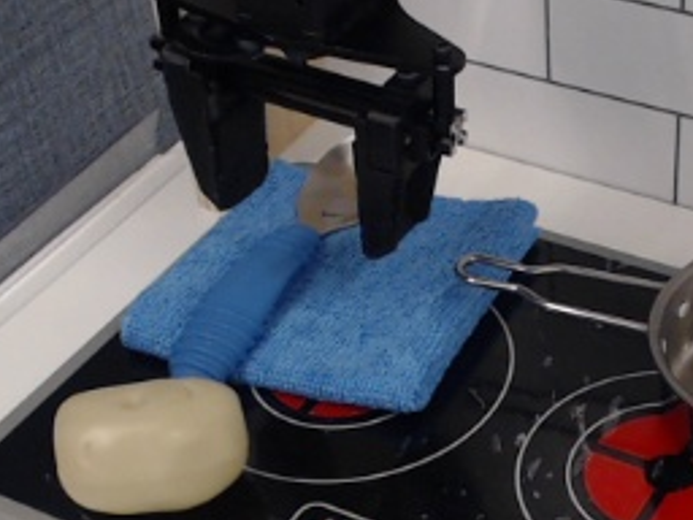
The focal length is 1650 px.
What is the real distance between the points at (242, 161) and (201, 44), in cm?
4.2
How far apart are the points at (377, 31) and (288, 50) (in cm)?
2.5
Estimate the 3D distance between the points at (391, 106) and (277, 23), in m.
0.038
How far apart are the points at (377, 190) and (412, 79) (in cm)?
3.3
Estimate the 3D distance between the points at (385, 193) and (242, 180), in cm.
6.7
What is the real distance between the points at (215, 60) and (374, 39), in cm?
5.5
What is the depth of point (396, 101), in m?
0.457
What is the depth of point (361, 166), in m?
0.466
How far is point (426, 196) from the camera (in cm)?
49.4
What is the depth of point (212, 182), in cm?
50.0
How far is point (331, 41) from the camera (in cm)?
45.2
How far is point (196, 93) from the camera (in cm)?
47.8
